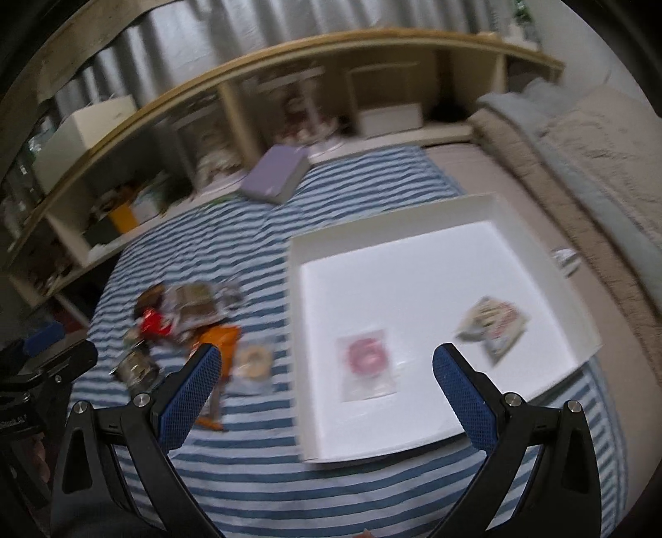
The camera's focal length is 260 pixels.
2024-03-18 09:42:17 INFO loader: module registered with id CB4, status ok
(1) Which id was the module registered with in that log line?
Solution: The module was registered with the id CB4.
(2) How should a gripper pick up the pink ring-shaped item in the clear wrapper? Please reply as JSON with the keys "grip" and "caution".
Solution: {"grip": "pinch the wrapper gently by its edge", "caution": "avoid squeezing the ring inside, as it might get crushed"}
(3) Point (260, 200) further away than point (344, 414)? Return a boolean.
Solution: true
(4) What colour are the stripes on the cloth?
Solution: Blue and white
(5) Figure out whether point (421, 469) or the small printed packet near (497, 325) is nearer the camera.
Solution: point (421, 469)
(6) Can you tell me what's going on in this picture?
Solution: A pair of gripper fingers reaches over a striped cloth holding a shallow open container with two small packaged items in it, with a pile of other wrapped items to the left and curved wooden shelves behind.
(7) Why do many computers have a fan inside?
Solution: A fan moves air over the hot parts, such as the processor, to keep them from overheating.
(8) The white tray near (441, 283) — depth? [inches]
Solution: 11.3 inches
